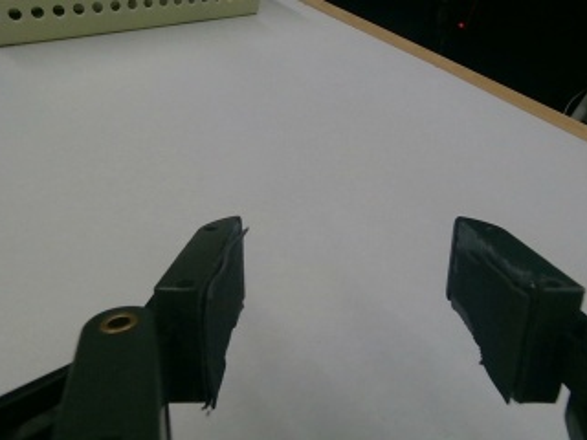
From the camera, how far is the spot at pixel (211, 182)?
around 9.2 inches

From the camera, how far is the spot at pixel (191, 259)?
around 3.1 inches

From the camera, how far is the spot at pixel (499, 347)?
around 3.0 inches

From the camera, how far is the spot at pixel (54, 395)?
around 2.5 inches

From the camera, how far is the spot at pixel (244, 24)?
around 16.6 inches

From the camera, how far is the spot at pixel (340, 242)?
around 8.4 inches

